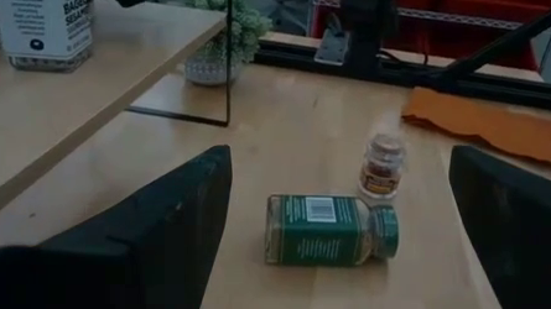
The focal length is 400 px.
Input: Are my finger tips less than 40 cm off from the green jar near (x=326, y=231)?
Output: yes
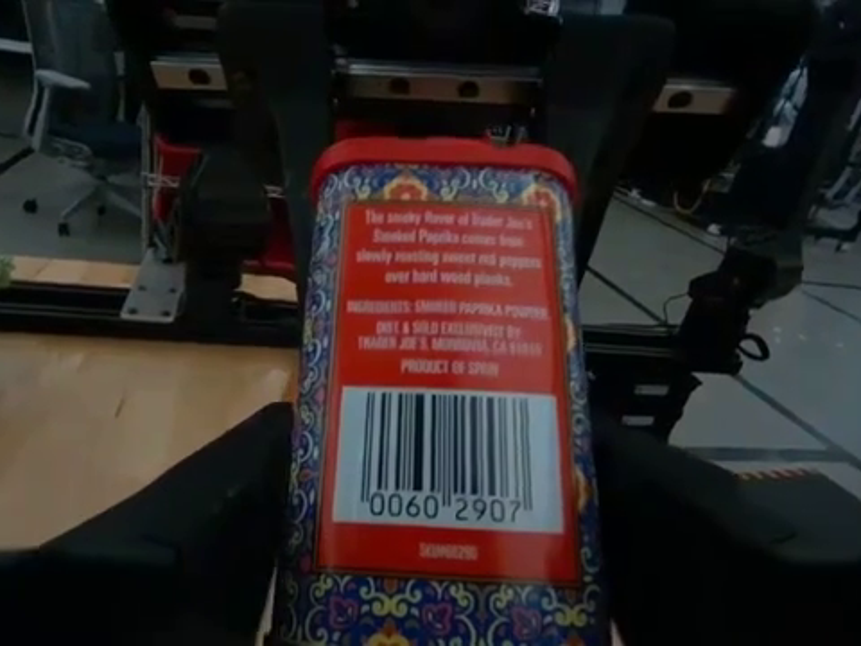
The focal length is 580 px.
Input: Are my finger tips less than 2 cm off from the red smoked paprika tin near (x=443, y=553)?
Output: no
